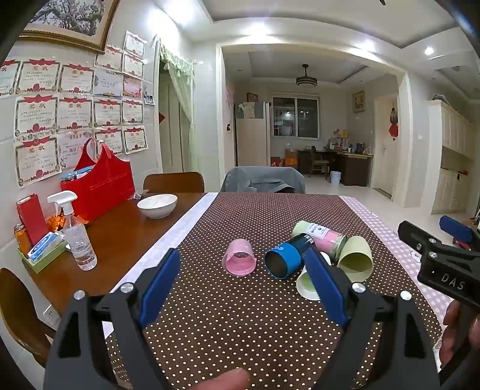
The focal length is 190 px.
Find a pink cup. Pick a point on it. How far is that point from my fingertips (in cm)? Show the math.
Where the fingertips would meet: pixel (241, 249), depth ~ 13.1 cm
Pink cup: pixel (239, 261), depth ~ 37.7 cm
Ahead = object depth - fingertip depth = 37.7 - 13.1 = 24.6 cm
Right of the fingertips ~ -0.4 cm
Down from the fingertips ~ 9.2 cm
Distance = sqrt(ahead**2 + right**2 + down**2) = sqrt(24.6**2 + (-0.4)**2 + 9.2**2) = 26.3 cm
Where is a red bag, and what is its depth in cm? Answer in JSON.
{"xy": [100, 183], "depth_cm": 68.5}
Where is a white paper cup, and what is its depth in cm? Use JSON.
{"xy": [306, 285], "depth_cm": 32.5}
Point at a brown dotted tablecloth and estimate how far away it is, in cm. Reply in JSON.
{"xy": [240, 324], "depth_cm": 25.7}
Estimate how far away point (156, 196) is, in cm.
76.1
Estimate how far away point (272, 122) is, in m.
4.809
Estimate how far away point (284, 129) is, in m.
4.831
